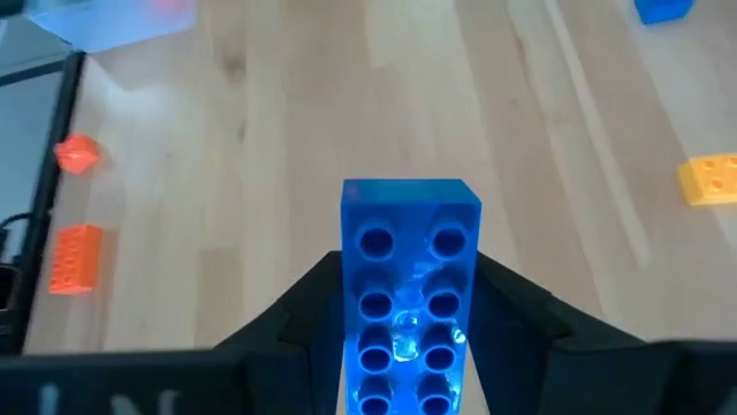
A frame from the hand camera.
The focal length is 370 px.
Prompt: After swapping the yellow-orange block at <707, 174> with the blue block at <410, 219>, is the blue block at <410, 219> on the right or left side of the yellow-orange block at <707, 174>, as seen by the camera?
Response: right

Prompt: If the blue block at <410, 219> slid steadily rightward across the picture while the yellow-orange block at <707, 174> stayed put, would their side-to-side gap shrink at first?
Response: yes

